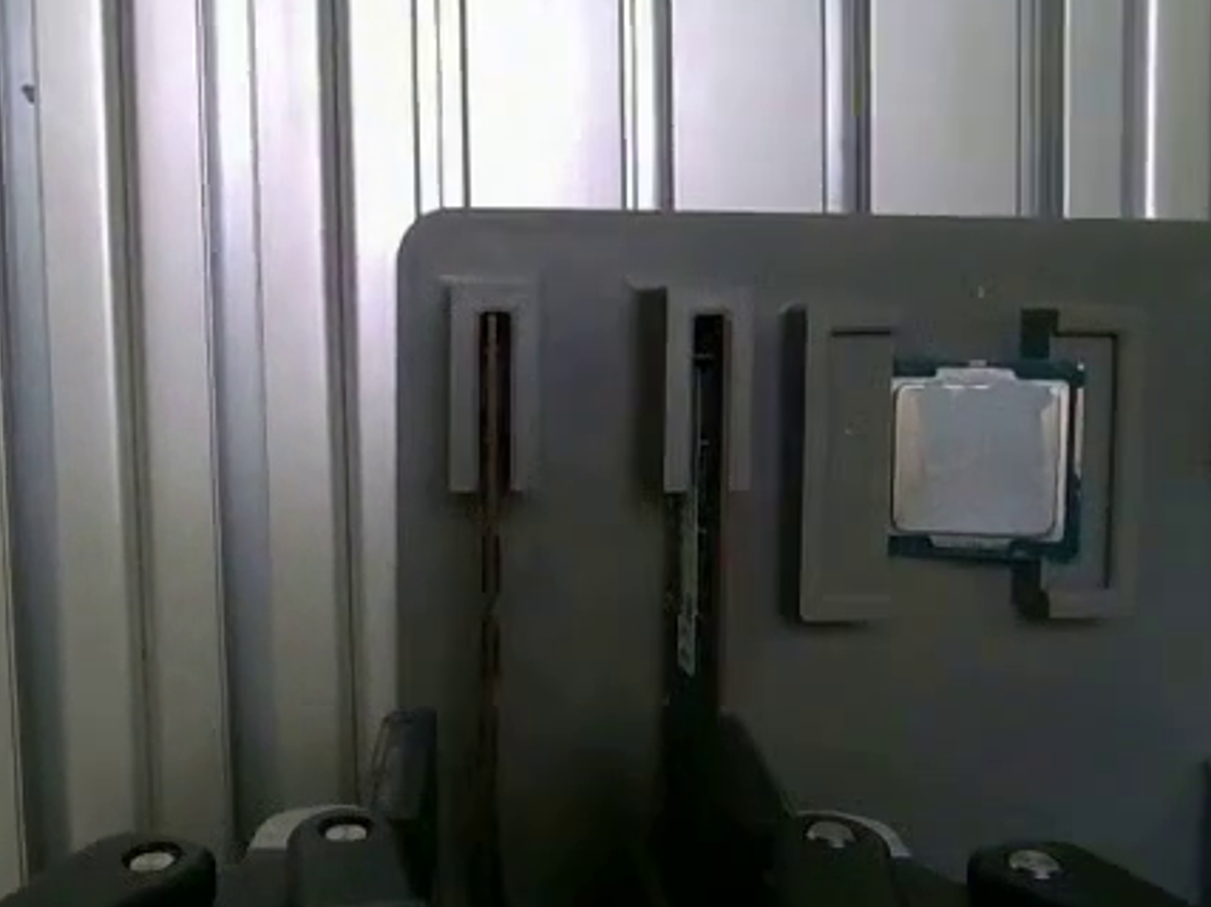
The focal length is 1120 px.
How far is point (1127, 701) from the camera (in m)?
0.216
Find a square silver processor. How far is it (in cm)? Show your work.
Location: (982, 432)
Edges: (980, 548), (987, 366)
Apparent span = sqrt((987 - 980)^2 + (548 - 366)^2) = 182 px
Actual span ≈ 3.3 cm
Depth = focal length * actual span / apparent span = 1120 * 3.3 / 182 = 20.3 cm
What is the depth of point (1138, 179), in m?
0.218
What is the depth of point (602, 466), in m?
0.205
